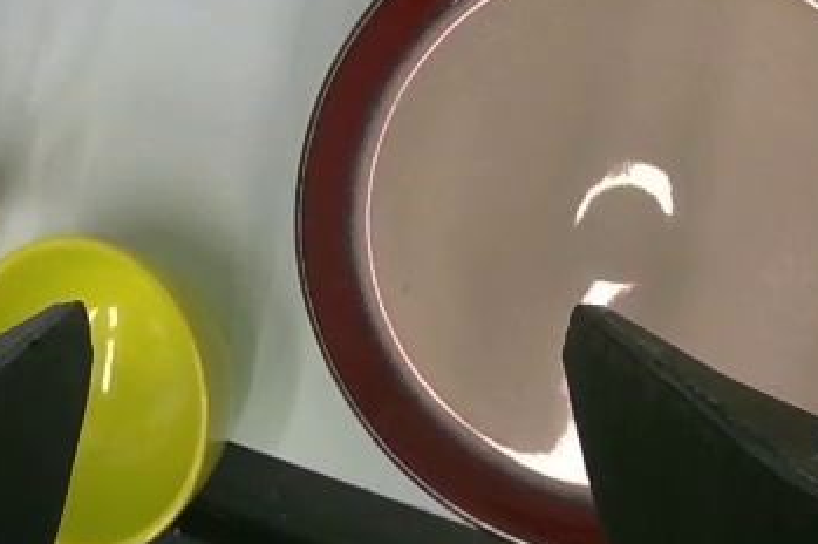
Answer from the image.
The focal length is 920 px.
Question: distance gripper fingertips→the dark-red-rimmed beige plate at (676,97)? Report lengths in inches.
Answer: Close to 7.0 inches.

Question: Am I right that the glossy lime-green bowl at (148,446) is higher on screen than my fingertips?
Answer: No.

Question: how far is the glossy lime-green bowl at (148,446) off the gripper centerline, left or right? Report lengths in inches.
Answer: It's 2.5 inches to the left.

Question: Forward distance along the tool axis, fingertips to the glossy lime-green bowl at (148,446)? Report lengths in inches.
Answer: Around 2.4 inches to go.

